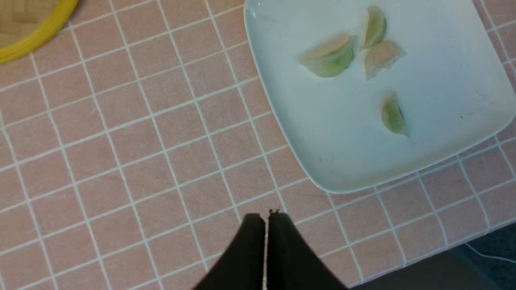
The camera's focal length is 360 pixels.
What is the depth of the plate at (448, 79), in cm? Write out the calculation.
Real size ≈ 23.9 cm
Edge pixels: (272, 108), (483, 27)
Size in pixels = √((483 − 272)² + (108 − 27)²) = 226 px
Depth = focal length × real size ÷ size in pixels = 360 × 23.9 ÷ 226 = 38.1 cm
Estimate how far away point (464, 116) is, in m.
0.386
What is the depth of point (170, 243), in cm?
36.7
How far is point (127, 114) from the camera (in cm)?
37.9
